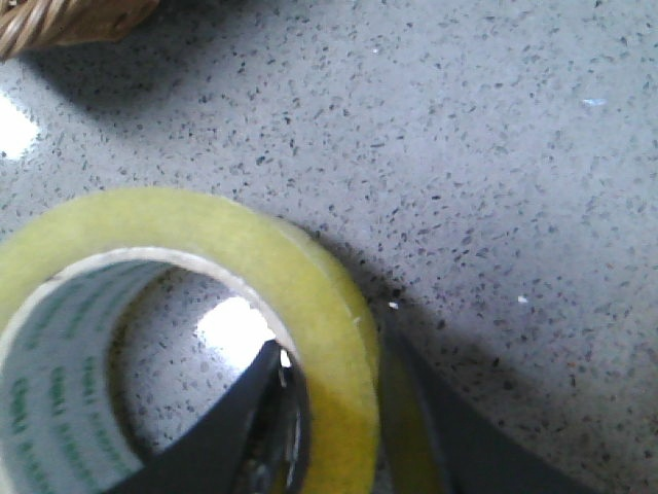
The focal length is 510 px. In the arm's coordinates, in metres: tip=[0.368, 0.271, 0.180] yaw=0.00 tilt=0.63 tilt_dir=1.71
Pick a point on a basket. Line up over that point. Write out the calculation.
Basket: at (31, 23)
Going straight down, the gripper lands at: (338, 374)
Offset right in the image ≈ -0.075 m
Offset up in the image ≈ 0.088 m
Image right, in the arm's axes = (cos(yaw), sin(yaw)) = (cos(0.00), sin(0.00)) = (1.000, 0.000)
Image up, in the arm's axes = (-sin(yaw), cos(yaw)) = (0.000, 1.000)
Move = offset right · image right + offset up · image up = -0.075 · (1.000, 0.000) + 0.088 · (0.000, 1.000) = (-0.075, 0.088) m
Target = tip + move = (0.368, 0.271) + (-0.075, 0.088) = (0.293, 0.359) m
Length of the move = √((-0.075)² + 0.088²) = 0.116 m
Already lined up (within 0.02 m)? 0.116 ≥ 0.02, so no
